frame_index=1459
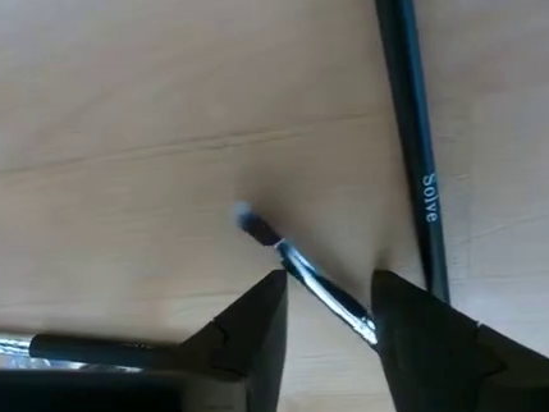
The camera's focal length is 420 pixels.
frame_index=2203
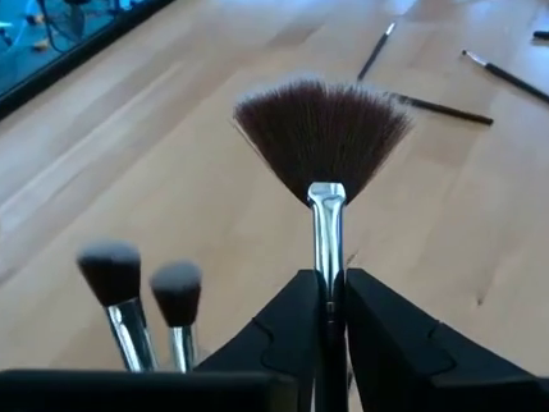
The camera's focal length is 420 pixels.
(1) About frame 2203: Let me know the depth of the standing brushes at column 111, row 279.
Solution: 16.5 centimeters
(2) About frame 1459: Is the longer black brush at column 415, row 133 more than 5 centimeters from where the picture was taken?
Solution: yes
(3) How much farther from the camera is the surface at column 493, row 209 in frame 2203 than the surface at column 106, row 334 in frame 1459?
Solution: 16.5 centimeters
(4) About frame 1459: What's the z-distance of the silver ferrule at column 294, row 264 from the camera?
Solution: 10.9 centimeters
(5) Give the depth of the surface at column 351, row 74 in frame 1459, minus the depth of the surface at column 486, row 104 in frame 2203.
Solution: -30.5 centimeters
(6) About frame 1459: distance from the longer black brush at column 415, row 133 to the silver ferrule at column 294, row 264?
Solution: 4.5 centimeters
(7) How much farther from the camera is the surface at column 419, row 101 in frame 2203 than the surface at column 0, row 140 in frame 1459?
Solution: 29.5 centimeters
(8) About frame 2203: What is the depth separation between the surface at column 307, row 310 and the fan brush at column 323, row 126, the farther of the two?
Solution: 3.6 centimeters
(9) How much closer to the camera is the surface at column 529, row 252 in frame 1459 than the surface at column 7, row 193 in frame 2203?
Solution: 32.7 centimeters
